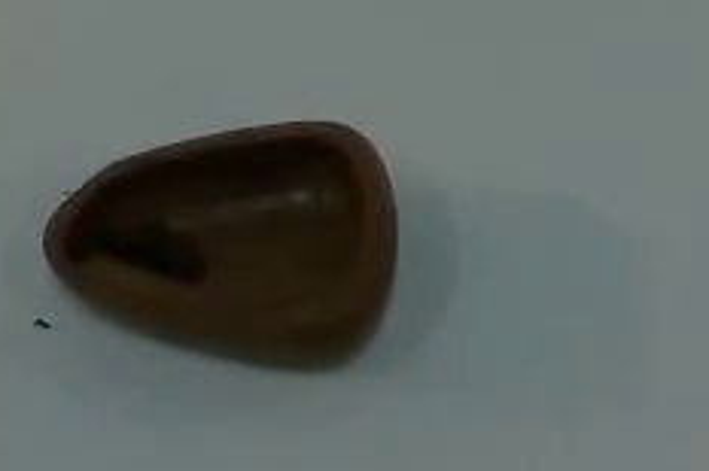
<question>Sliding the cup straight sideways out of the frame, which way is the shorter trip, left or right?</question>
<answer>Left.</answer>
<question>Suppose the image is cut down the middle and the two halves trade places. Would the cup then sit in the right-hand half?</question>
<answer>Yes.</answer>
